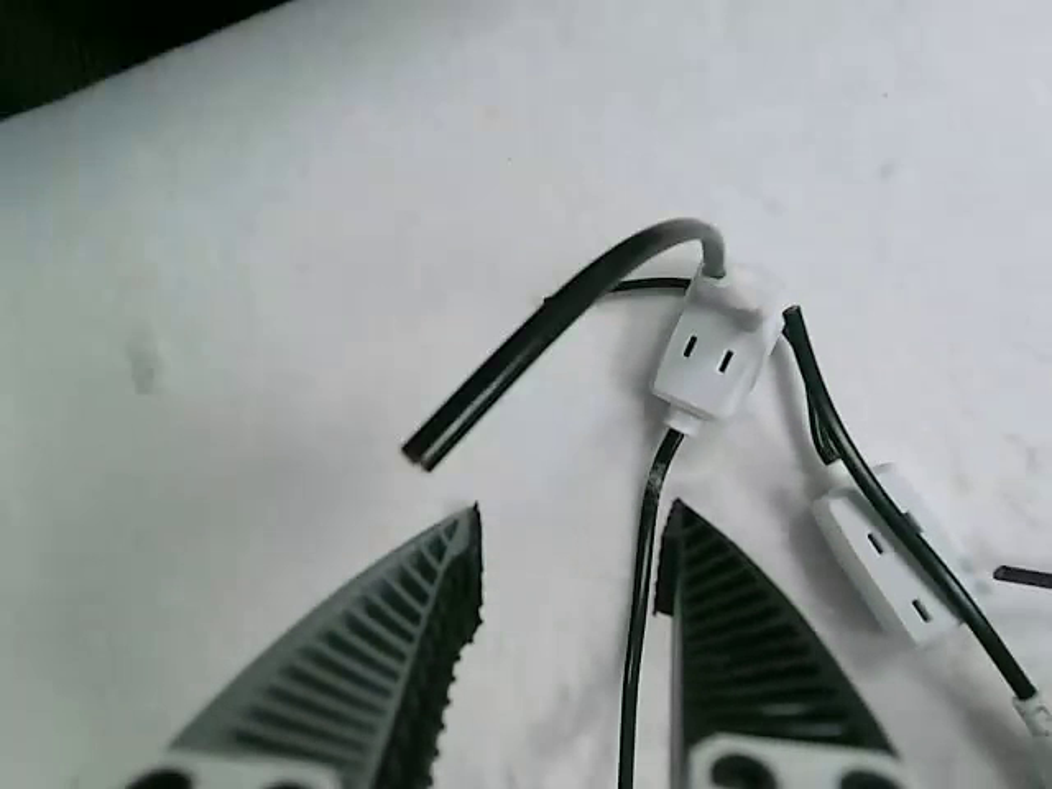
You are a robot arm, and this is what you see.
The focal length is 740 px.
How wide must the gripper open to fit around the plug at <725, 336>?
about 3.0 centimeters
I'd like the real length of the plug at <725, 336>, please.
about 5.3 centimeters
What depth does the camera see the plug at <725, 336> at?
about 22.6 centimeters
